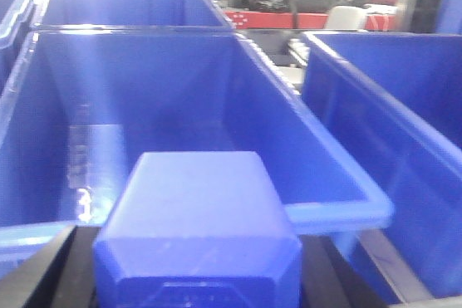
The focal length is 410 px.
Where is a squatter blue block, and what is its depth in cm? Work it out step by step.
Location: (196, 222)
Edges: (95, 269), (300, 269)
Size in the image = 300 - 95 = 205 px
Physical size ≈ 4.2 cm
Depth = focal length * physical size / size in the image = 410 * 4.2 / 205 = 8.4 cm
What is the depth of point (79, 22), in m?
1.037
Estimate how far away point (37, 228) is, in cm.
29.6
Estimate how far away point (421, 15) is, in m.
1.082
